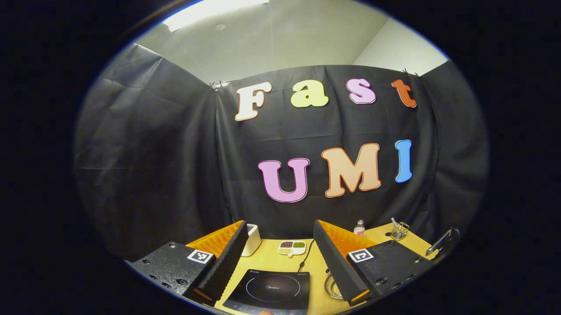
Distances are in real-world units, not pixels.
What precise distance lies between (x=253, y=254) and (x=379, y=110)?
1.277 metres

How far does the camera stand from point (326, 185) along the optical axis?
0.751 m

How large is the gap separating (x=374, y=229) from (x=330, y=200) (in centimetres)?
45.0

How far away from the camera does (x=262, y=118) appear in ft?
2.830

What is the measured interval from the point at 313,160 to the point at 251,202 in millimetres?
481

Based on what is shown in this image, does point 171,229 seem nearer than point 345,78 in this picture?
Yes

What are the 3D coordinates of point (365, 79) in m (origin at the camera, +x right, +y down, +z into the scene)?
(0.634, -0.677, 0.736)

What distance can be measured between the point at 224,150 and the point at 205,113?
34.2 cm

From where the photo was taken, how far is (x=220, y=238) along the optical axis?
0.097 m

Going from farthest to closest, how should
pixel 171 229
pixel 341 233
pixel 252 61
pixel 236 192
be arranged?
pixel 252 61 → pixel 236 192 → pixel 171 229 → pixel 341 233

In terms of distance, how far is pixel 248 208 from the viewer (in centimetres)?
83.9

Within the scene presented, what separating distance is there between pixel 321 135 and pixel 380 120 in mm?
420

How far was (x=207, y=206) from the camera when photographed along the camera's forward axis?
2.261ft

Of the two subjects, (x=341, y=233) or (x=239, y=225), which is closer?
(x=341, y=233)

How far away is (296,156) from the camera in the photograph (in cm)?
79.7

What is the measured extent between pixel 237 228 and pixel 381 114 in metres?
0.992

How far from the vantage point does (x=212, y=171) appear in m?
0.823

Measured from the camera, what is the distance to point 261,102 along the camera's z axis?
88.2cm

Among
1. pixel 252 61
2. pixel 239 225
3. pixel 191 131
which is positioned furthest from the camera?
pixel 252 61

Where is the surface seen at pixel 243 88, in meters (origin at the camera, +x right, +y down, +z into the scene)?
(-0.285, -0.633, 0.940)

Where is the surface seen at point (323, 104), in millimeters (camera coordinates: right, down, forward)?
(272, -394, 791)

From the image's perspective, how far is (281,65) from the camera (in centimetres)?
99.3

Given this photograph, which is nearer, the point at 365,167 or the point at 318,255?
the point at 318,255
